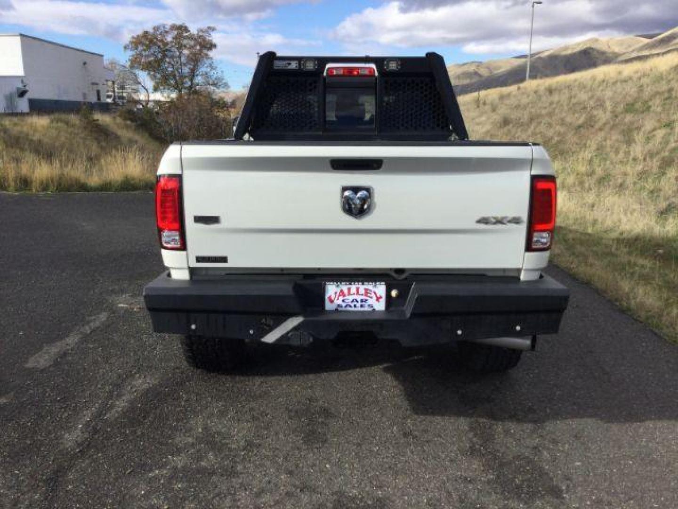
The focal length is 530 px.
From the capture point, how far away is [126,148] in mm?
16578

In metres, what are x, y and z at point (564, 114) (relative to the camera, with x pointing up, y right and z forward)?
(6.90, 11.12, 26.23)

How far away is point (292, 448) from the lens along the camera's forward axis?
2826 millimetres

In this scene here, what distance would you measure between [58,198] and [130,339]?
373 inches

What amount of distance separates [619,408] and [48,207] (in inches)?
433

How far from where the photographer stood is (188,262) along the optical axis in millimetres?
2848

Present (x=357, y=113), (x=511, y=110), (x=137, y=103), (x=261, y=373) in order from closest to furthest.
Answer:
(x=261, y=373) < (x=357, y=113) < (x=511, y=110) < (x=137, y=103)

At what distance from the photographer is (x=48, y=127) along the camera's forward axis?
29188 mm

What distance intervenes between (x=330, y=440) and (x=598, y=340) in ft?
8.67

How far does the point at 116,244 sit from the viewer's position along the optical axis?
7812 millimetres

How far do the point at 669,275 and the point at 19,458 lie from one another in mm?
6757

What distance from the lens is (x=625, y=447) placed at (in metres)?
2.85

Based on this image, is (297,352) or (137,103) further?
(137,103)

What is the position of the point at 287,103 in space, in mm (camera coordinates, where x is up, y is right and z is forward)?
(1381, -472, 4875)

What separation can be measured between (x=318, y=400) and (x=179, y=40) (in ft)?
144

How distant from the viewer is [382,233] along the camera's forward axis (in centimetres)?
283

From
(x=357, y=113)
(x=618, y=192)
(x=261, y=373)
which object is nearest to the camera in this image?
(x=261, y=373)

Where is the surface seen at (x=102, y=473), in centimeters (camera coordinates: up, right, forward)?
(-106, -114, 256)

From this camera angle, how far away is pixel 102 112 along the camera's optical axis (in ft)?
140

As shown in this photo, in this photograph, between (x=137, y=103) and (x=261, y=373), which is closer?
(x=261, y=373)

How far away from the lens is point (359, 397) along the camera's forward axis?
3.39m

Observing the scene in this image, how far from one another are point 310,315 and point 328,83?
110 inches

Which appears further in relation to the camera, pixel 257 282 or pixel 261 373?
pixel 261 373
